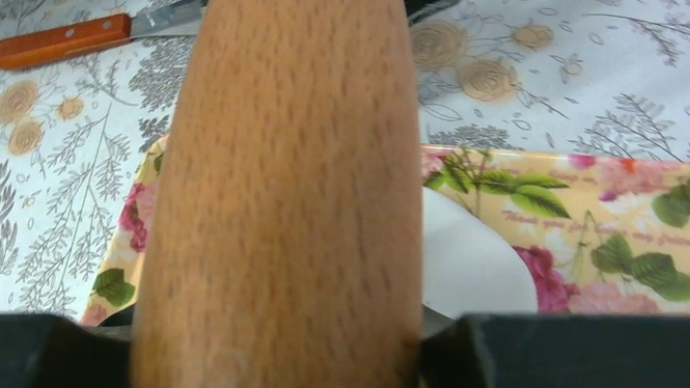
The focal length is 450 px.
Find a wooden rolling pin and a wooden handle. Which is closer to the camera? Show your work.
Wooden rolling pin: pixel (276, 336), depth ~ 4.3 cm
Wooden handle: pixel (59, 44), depth ~ 33.5 cm
Compare the depths: 4.3 < 33.5
Answer: wooden rolling pin
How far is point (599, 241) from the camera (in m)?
0.194
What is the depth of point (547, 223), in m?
0.202
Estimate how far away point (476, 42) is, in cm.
25.9
